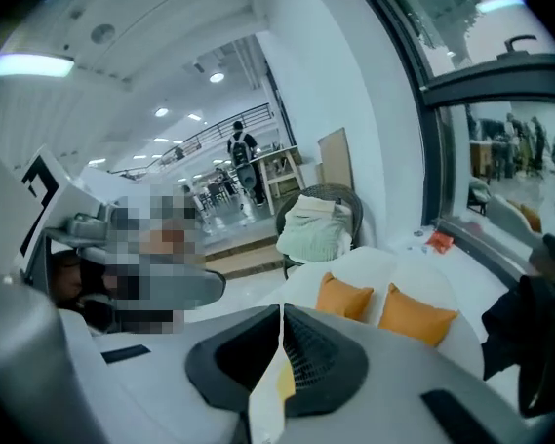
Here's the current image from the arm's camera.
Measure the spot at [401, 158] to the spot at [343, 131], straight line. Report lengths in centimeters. Roughly 41 centimeters in a straight line.
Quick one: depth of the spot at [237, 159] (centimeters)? 254 centimeters.
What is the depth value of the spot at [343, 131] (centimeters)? I'd estimate 77 centimeters.
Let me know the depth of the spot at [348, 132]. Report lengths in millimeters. Roughly 722 millimeters from the viewpoint.
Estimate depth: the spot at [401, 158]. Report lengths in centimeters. I'd estimate 50 centimeters.
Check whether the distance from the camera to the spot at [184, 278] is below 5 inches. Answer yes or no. yes
